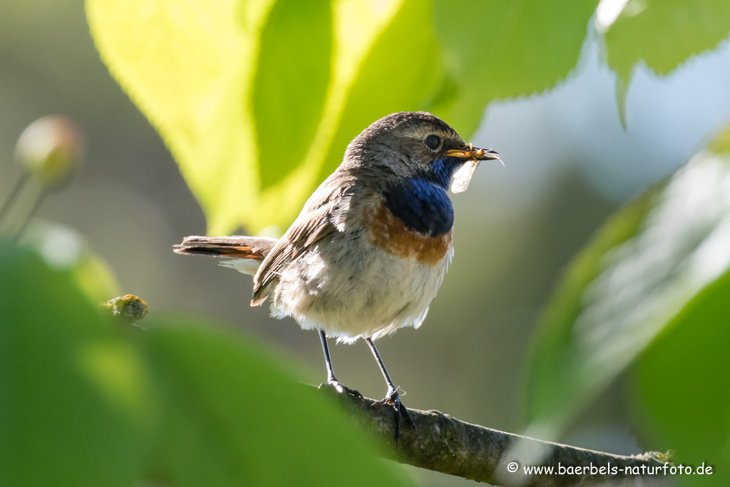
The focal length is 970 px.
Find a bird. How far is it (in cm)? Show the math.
Position in the image: (362, 239)
Opposite edges: (281, 317), (456, 133)
Size in the image = √((456 − 281)² + (317 − 133)²) = 254 px
Actual size ≈ 9.3 cm
Distance from the camera = focal length × actual size ÷ size in the image = 970 × 9.3 ÷ 254 = 35.5 cm
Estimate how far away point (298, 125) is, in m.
0.204
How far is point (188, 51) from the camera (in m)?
0.197
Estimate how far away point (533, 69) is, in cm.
18.8
